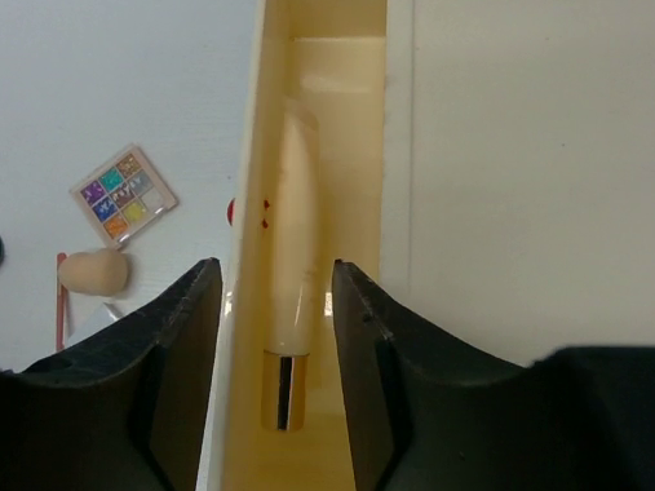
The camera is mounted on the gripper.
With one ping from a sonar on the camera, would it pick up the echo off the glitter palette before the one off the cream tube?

no

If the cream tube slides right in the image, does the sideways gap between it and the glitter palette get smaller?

no

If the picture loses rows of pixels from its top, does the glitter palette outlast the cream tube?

no

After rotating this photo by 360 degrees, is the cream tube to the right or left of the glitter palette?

right

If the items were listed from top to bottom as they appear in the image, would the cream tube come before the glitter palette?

no

